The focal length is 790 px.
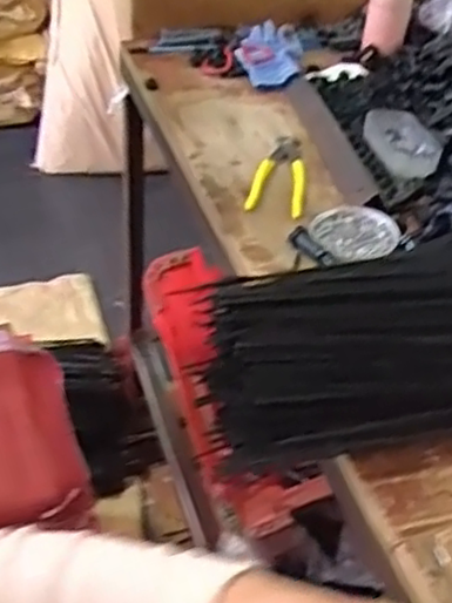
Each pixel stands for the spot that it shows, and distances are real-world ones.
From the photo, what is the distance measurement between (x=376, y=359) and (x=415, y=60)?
675 millimetres

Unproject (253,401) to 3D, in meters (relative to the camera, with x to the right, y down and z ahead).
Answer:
(0.020, 0.071, 0.566)

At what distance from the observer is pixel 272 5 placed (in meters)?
1.19

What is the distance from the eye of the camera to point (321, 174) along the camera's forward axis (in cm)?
90.4

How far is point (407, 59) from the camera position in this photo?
1.11m

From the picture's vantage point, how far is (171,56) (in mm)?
1124

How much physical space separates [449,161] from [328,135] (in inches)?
6.73

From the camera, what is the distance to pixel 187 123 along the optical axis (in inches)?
38.79

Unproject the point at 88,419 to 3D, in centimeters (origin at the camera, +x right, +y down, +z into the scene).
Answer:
(-24.4, 21.1, 147.1)

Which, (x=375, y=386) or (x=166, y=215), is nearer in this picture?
(x=375, y=386)

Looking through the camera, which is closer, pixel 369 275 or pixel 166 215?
pixel 369 275

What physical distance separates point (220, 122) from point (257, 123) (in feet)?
0.16

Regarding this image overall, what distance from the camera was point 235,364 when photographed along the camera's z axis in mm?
573

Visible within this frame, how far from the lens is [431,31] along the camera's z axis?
1.15 metres

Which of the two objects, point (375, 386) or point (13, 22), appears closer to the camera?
point (375, 386)

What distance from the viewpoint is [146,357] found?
1500mm

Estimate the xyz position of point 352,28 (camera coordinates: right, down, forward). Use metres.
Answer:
(0.202, -0.435, 1.217)

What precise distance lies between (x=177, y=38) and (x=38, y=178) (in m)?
1.13

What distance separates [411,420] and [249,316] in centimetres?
14.1

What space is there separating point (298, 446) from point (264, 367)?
6.0 centimetres

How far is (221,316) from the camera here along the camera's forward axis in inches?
23.46
